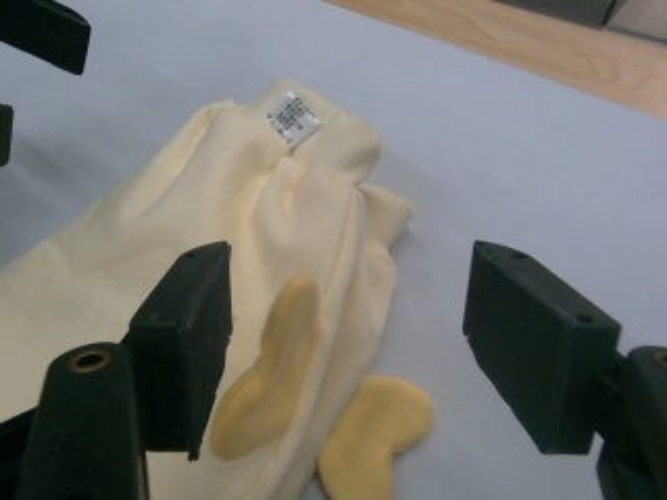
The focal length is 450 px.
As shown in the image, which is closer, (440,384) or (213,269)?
(213,269)

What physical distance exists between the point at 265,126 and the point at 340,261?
0.07m

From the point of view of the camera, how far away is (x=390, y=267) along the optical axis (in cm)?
17.6

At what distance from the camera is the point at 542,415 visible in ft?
0.25

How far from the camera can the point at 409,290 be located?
0.19 meters

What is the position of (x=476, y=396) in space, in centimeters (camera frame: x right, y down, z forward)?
(5.0, 5.2, 16.2)

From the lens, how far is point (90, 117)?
0.891 ft

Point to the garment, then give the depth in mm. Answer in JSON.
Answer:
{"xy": [130, 248], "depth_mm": 163}

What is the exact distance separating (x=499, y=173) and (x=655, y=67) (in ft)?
0.52

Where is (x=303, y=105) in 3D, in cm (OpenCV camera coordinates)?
(-1.2, -5.6, 17.5)

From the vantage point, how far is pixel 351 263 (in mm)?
143

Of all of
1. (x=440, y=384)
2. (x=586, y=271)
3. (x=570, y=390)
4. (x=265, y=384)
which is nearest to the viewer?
(x=570, y=390)

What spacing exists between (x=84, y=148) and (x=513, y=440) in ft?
0.85

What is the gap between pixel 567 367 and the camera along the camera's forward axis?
72mm

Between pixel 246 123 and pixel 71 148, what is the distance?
0.15 meters

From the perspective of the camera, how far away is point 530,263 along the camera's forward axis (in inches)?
3.55

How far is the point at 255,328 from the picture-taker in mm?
143

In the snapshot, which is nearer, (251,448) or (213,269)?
(213,269)
